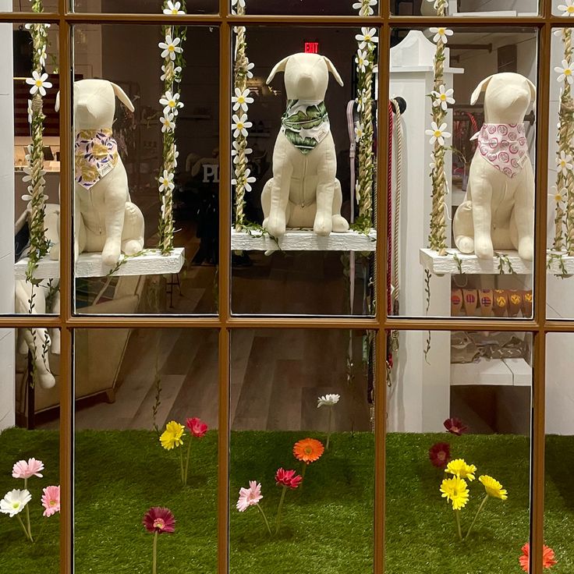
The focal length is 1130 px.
Input: Grasp planning: width of the glass window pane seen at [462, 172]?
Output: 0.37 meters
Input: How far off is the hanging flower vine seen at [365, 117] from the white display shelf seen at [103, 271]?
Output: 0.81 meters
Input: What's the biggest dimension of the glass window pane seen at [462, 172]?
Output: 0.76 meters
Input: Length of the white dog mannequin seen at [500, 174] (longest side)?
Output: 0.50 meters
Input: how long the white display shelf seen at [103, 271] is?
Output: 0.46 meters
